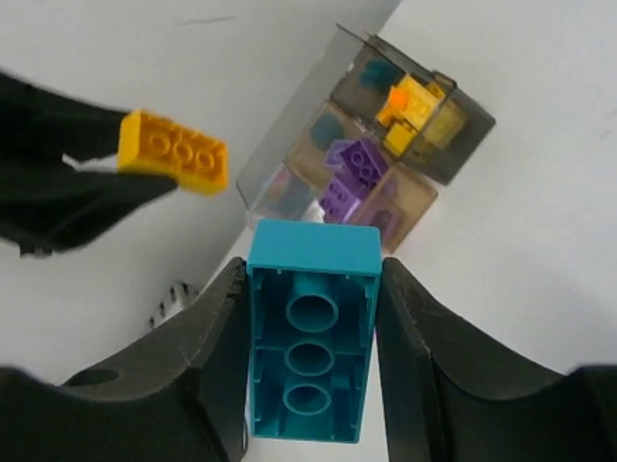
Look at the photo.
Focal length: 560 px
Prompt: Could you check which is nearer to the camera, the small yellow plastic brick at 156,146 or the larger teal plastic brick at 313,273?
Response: The larger teal plastic brick sits closer.

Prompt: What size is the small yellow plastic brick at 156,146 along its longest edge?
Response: 2.6 inches, roughly.

